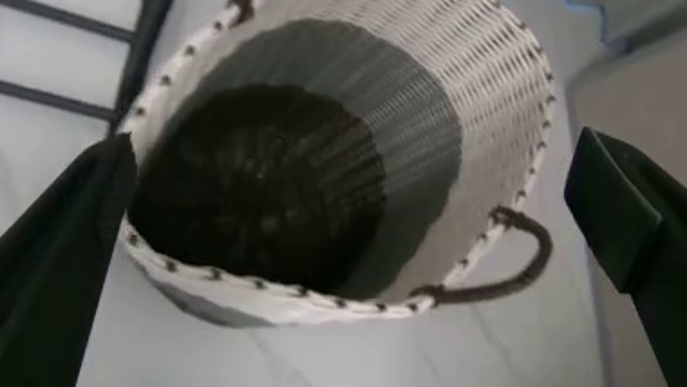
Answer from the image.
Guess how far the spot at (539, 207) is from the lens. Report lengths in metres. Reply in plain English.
Measured from the camera, the spot at (539, 207) is 1.216 metres away.
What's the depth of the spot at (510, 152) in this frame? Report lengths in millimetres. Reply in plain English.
The z-distance from the camera to the spot at (510, 152) is 667 millimetres.
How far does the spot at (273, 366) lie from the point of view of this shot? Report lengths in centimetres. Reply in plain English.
The z-distance from the camera to the spot at (273, 366) is 86.2 centimetres.
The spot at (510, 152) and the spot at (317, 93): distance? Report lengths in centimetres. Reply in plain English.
The distance from the spot at (510, 152) to the spot at (317, 93) is 29.7 centimetres.
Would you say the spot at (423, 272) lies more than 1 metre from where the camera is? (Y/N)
N
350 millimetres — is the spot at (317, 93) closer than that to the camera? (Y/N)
N
